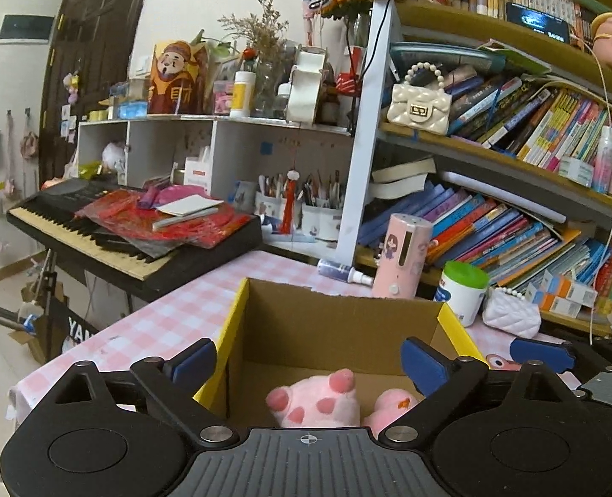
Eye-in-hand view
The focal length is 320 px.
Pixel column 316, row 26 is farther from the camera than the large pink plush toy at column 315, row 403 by 49.4 cm.
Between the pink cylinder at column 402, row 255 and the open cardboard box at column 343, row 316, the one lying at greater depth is the pink cylinder.
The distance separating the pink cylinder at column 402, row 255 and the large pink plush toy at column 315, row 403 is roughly 35.8 cm.
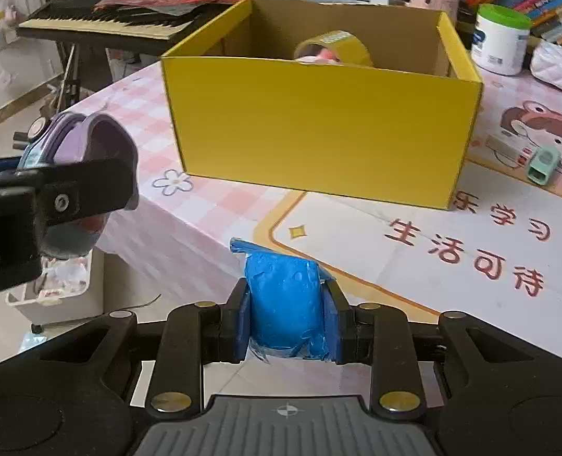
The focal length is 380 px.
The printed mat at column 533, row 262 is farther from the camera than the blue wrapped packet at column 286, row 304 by 13.8 cm.
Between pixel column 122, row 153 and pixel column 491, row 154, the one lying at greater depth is pixel column 491, row 154.
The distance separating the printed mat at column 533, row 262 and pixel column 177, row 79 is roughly 32.3 cm.
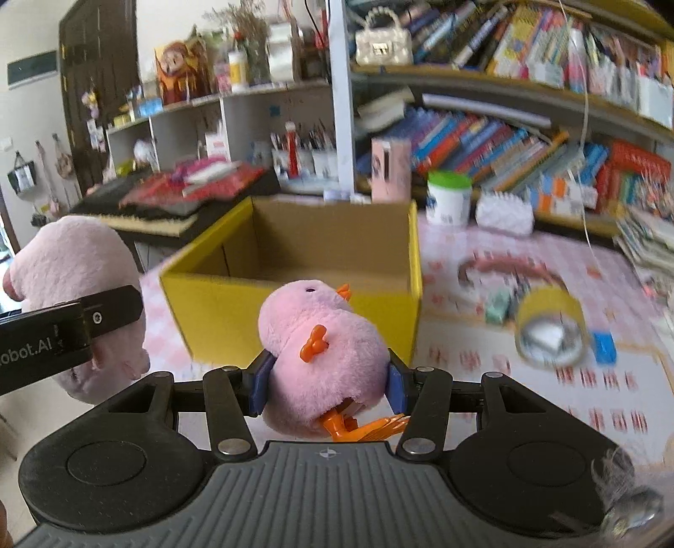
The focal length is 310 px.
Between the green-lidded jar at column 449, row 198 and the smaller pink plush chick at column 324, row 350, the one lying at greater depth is the green-lidded jar.
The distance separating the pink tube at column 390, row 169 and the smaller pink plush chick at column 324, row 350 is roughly 56.1 cm.
